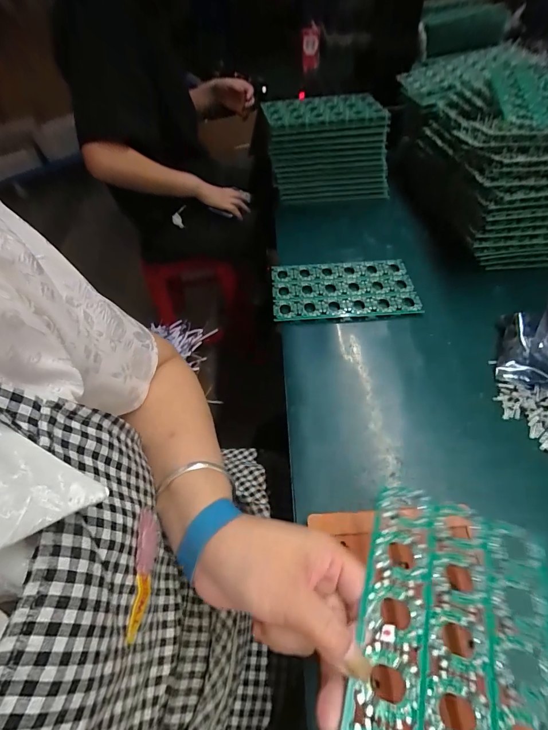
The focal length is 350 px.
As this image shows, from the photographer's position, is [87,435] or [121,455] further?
[121,455]

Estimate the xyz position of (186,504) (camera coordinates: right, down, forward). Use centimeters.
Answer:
(-6.5, 10.4, 26.0)

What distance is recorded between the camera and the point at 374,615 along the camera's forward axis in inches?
8.50

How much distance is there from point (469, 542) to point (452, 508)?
0.93 inches

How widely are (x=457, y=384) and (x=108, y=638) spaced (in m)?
0.39

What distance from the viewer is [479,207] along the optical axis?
480mm

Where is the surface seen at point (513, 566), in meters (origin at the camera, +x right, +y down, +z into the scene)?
(0.165, 0.139, 0.241)

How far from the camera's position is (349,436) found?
0.37m

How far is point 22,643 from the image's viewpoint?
0.14 m

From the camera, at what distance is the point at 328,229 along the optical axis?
71.7 centimetres

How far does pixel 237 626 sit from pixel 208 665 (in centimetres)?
3.9

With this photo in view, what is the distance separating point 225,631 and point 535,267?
0.62 metres

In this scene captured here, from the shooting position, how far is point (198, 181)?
88.1cm

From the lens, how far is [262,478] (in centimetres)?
44.2

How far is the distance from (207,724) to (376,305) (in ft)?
1.54

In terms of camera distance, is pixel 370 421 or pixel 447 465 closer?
pixel 447 465

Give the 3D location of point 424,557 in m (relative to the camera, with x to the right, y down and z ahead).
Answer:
(0.103, 0.131, 0.239)

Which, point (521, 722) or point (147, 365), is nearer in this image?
point (521, 722)

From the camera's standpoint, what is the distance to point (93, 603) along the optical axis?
0.17m

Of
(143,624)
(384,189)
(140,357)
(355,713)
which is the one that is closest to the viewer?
(355,713)

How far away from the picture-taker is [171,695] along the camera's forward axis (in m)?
0.27

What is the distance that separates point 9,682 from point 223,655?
203mm

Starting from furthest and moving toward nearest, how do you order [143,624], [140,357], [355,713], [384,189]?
[384,189] > [140,357] > [143,624] > [355,713]
